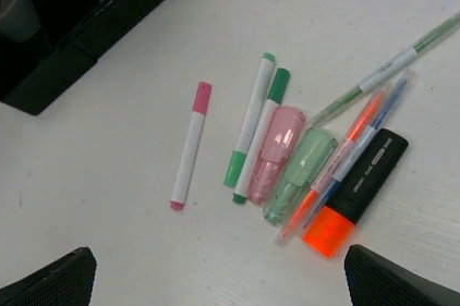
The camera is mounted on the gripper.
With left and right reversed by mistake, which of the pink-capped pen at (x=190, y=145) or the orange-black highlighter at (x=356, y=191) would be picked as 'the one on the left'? the orange-black highlighter
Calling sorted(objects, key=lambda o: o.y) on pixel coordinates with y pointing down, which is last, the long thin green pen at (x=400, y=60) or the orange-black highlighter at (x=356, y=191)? the orange-black highlighter
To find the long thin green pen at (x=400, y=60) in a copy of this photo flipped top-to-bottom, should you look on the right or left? right
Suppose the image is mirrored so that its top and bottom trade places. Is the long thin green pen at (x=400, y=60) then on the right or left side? right
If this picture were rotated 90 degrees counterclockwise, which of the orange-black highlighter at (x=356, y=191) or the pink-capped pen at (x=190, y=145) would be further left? the pink-capped pen
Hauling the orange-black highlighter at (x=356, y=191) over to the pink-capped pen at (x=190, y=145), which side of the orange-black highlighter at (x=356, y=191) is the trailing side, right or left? right
